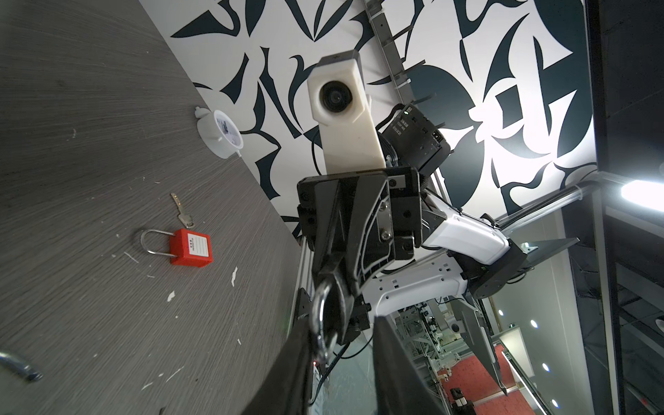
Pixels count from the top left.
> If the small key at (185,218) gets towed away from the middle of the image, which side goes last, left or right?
right
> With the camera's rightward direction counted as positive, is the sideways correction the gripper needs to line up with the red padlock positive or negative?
negative
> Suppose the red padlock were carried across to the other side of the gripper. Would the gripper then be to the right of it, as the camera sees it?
no
